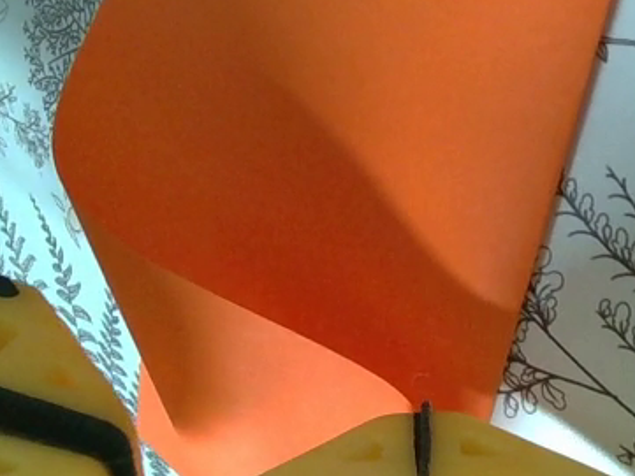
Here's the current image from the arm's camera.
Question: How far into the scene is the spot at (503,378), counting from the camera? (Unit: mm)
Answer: 104 mm

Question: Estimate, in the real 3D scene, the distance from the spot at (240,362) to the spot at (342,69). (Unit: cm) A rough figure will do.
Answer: 6 cm

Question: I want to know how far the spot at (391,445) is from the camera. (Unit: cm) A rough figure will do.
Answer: 8 cm

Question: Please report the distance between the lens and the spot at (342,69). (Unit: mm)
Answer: 107 mm

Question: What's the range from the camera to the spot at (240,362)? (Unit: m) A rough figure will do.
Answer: 0.13 m

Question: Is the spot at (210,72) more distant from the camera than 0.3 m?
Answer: no

